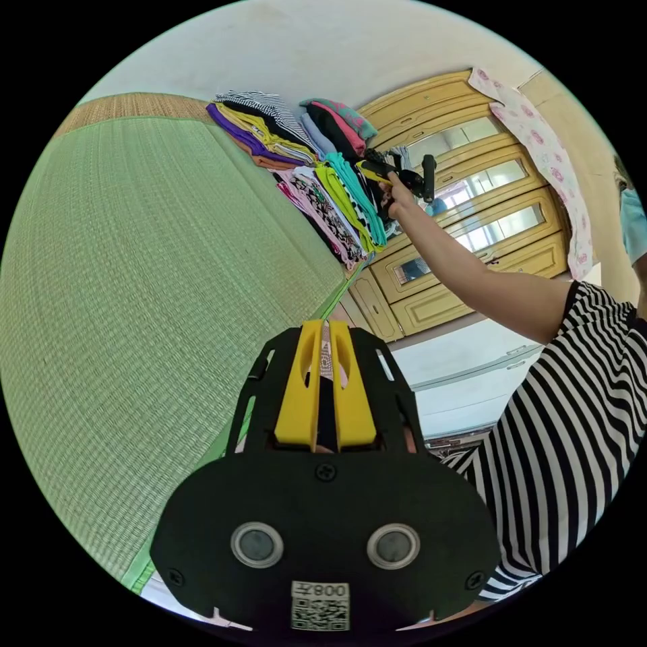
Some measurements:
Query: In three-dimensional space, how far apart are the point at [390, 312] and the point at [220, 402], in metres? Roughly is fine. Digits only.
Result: 2.08
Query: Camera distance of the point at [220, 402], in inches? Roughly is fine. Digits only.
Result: 12
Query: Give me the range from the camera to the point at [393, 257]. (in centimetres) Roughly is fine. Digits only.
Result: 187
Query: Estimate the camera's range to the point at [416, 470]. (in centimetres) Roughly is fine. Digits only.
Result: 5
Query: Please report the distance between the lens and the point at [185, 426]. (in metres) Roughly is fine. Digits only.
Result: 0.24
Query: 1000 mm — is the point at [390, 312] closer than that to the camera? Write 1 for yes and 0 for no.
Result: 0
